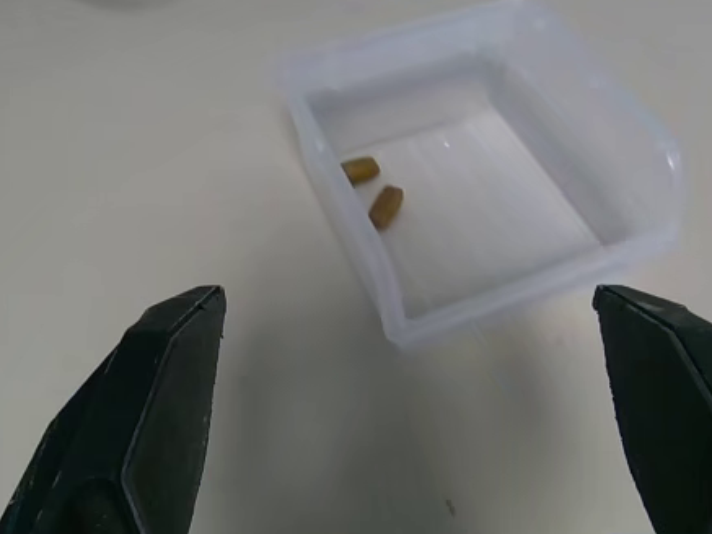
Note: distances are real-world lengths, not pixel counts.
Distance (pixel (248, 191), pixel (445, 163)):
3.0 in
3D distance between pixel (427, 362) and pixel (116, 318):
4.1 in
pixel (445, 163) camera depth:
9.9 in
pixel (248, 191) observed depth:
9.7 in
pixel (471, 249) depth:
9.0 in
estimated depth of pixel (427, 362):
8.0 in
Euclidean distance pixel (659, 196) to pixel (471, 249):
2.9 in
camera-to-pixel (116, 318) distance:
8.4 in
